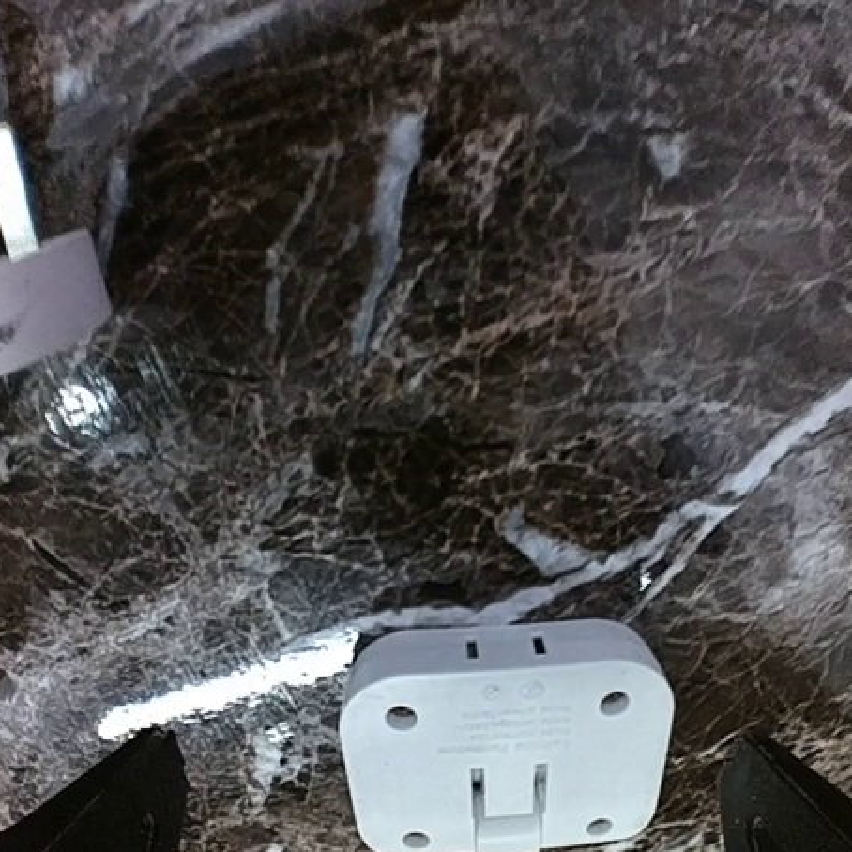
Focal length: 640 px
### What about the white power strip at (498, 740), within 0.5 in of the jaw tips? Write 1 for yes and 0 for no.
0

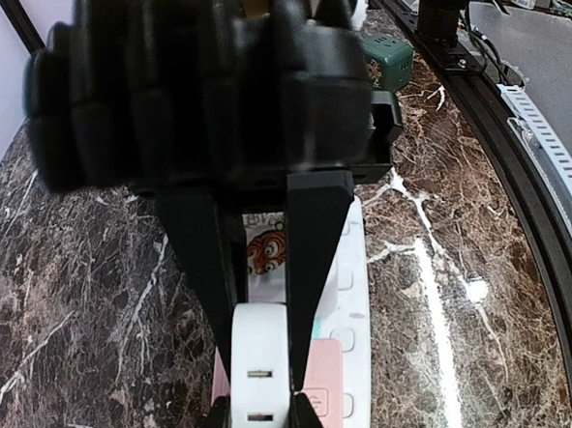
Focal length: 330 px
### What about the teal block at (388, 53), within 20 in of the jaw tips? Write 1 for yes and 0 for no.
1

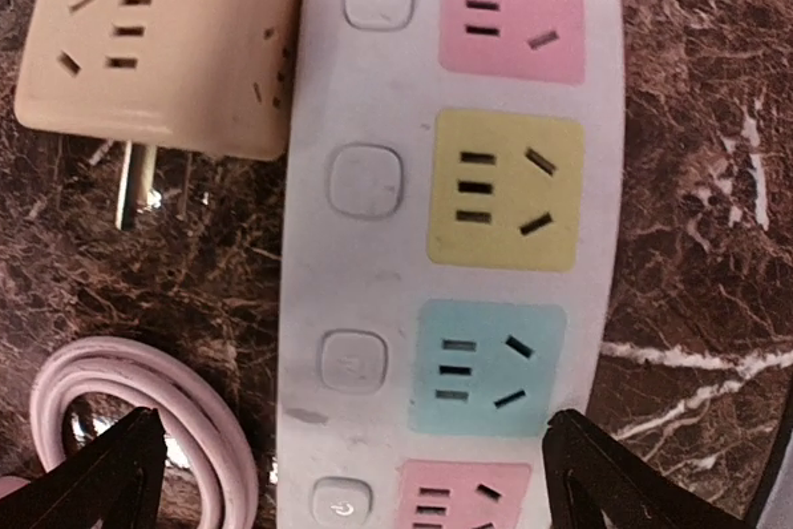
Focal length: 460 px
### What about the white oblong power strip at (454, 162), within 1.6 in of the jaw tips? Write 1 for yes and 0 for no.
0

